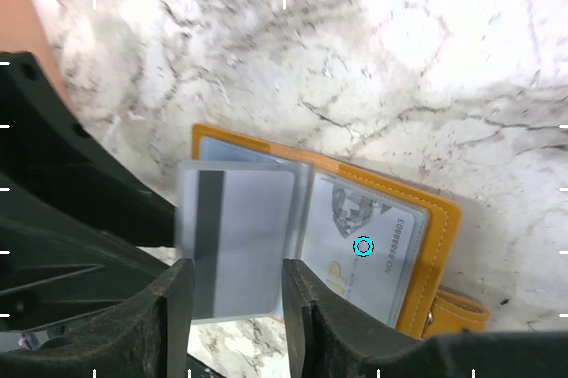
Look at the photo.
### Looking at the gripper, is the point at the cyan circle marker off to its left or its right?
Right

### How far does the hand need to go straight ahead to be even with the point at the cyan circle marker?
Approximately 2.0 centimeters

